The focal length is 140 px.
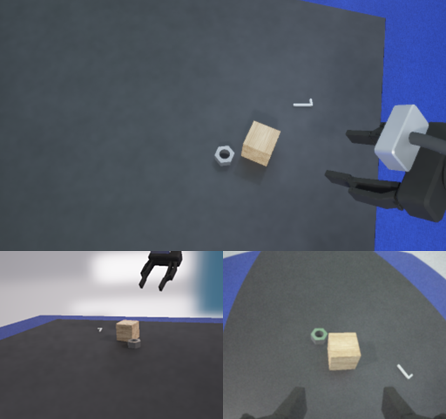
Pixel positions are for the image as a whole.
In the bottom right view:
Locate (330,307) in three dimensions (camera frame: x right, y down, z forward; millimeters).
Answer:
(-13, -78, 396)

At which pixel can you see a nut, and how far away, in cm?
[317, 333], 32.4 cm

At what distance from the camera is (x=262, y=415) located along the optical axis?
205 millimetres

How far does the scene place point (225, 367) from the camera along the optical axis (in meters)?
0.250

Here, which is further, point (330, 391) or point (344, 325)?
point (344, 325)

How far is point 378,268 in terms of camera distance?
24.64 inches

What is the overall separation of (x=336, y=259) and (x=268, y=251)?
43.9cm

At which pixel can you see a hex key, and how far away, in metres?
(404, 373), 0.276 metres

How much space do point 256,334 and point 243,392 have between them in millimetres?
144

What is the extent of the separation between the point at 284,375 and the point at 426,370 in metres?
0.321

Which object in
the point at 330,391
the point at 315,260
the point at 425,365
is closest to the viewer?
the point at 330,391

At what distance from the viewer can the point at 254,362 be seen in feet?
0.885

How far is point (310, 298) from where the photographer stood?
41.5 centimetres

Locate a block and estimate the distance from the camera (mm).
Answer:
[343, 351], 245 mm

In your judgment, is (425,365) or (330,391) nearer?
(330,391)

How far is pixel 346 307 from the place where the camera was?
40.1cm

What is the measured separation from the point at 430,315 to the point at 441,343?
0.421ft

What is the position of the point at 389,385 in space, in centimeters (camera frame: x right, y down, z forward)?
(11.1, 10.3, 26.2)

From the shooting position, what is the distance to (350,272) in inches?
21.78

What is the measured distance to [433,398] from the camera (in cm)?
24.2
